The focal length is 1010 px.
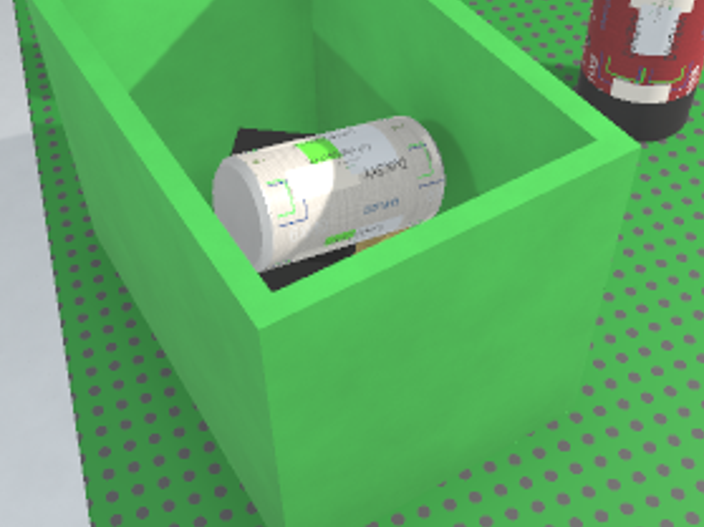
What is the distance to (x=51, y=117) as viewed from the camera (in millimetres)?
829

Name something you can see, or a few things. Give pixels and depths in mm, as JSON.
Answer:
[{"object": "can", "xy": [329, 190], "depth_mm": 542}]

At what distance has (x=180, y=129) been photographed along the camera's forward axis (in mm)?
699

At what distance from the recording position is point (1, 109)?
227.4 centimetres

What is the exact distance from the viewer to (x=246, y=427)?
0.52 m

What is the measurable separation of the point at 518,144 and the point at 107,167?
0.23m

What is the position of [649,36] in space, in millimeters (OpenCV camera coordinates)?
(209, -160, 721)

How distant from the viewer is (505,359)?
1.780 feet

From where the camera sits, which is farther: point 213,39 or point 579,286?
point 213,39

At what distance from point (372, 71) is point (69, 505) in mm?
1196

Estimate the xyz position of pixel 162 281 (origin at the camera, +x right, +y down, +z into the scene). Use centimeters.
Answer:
(-10.7, 1.0, 56.0)

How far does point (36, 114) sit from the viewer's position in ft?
2.73

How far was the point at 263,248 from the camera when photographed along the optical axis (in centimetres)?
53.3

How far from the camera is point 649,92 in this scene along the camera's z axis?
75.7cm

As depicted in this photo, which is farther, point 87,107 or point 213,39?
point 213,39

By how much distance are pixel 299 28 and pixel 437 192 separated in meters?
0.19

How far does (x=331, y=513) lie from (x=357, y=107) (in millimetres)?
282
